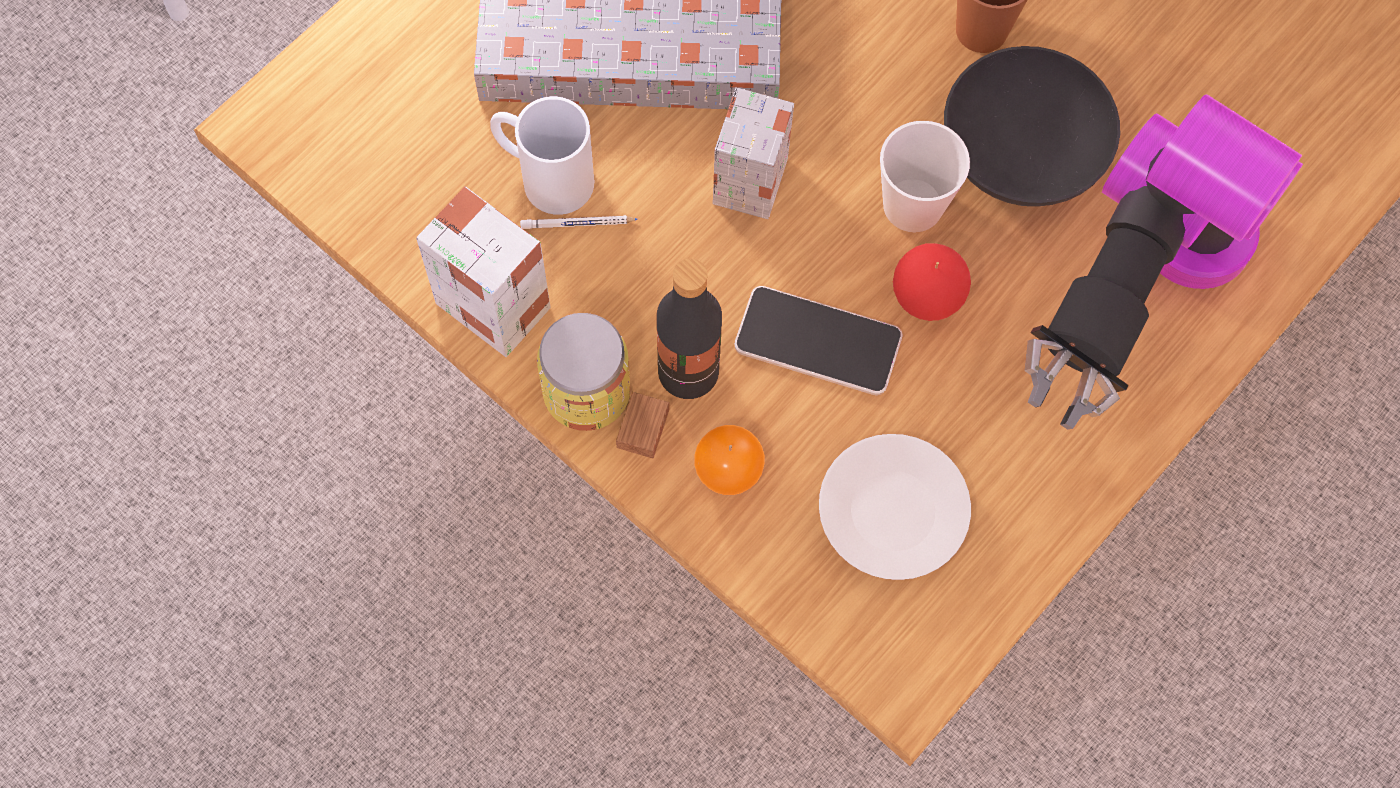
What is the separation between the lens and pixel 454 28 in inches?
78.84

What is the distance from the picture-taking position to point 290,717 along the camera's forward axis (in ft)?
7.79

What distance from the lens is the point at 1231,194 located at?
60.99 inches

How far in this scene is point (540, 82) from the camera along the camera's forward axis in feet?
6.34

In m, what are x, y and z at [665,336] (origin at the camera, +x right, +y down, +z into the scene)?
(-0.031, -0.052, 1.734)

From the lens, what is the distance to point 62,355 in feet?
8.33

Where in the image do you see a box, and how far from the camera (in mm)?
(485, 271), 1737 mm

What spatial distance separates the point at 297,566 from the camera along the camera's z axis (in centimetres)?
244.2

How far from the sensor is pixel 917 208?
6.083 feet

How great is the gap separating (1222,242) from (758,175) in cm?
45.6

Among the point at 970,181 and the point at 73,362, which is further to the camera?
the point at 73,362

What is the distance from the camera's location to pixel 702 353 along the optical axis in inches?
69.08

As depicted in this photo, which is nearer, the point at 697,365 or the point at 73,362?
the point at 697,365

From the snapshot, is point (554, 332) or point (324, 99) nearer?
point (554, 332)

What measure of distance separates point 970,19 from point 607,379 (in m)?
0.55

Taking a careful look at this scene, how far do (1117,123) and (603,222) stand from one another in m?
0.52

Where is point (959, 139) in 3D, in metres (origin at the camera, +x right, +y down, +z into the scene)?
(0.252, -0.247, 1.854)

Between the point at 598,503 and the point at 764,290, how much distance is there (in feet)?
2.17

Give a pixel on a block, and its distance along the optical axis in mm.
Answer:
(642, 425), 1826 mm
